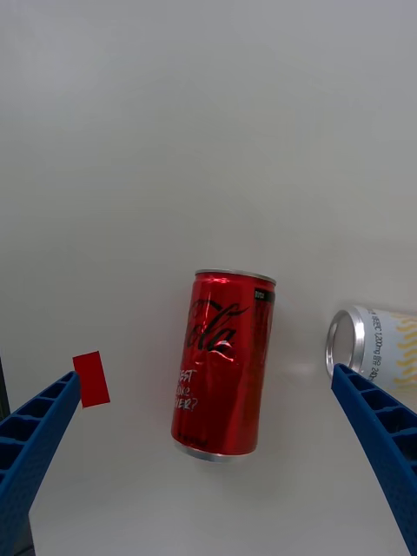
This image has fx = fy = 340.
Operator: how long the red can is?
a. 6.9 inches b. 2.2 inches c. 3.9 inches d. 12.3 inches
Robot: c
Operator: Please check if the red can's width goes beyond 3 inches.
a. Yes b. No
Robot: b
